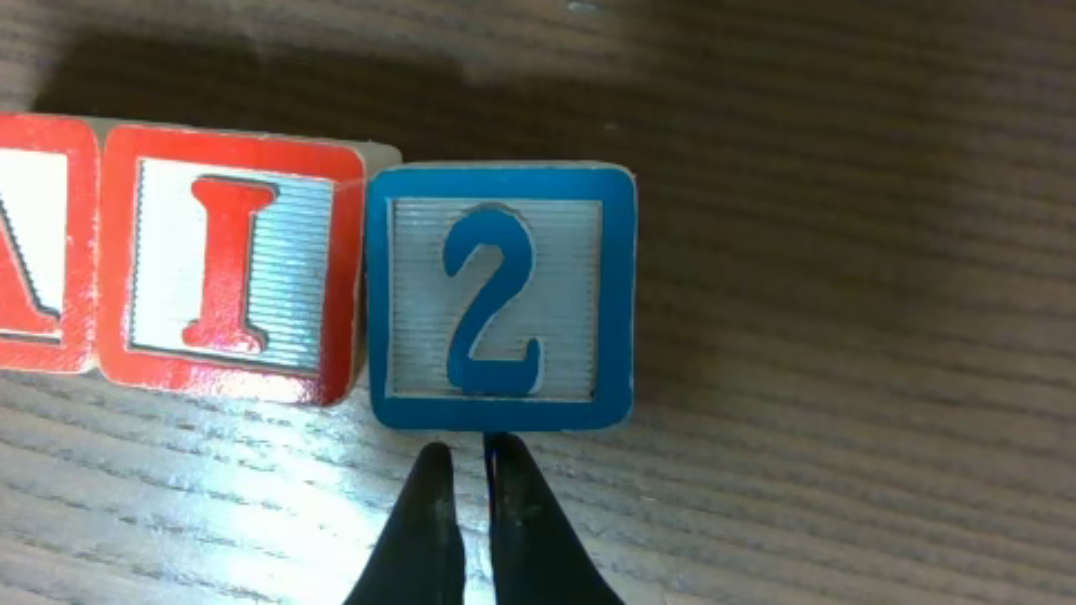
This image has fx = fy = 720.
### Looking at this photo, what's the depth of the blue-faced cube?
About 8.0 cm.

### Not the length, the width: how wide is the blue-faced cube?
About 2.9 cm.

